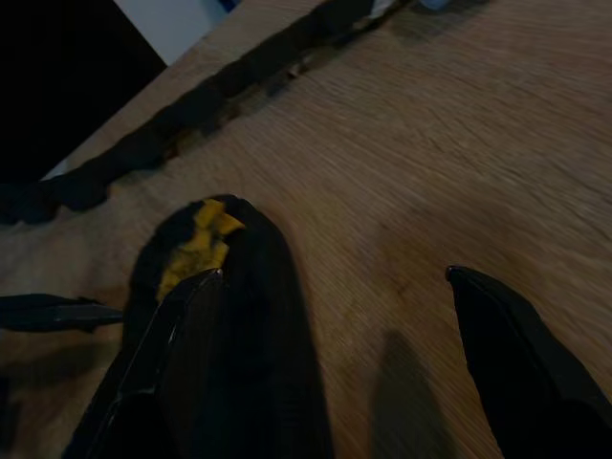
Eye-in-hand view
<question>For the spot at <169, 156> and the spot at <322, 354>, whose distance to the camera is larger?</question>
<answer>spot at <169, 156></answer>
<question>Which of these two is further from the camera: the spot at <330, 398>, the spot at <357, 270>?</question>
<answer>spot at <357, 270></answer>
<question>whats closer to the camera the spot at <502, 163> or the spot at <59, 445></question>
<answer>spot at <502, 163></answer>
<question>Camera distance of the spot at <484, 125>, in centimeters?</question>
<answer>17.8</answer>
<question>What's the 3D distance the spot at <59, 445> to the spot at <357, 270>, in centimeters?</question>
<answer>16.8</answer>
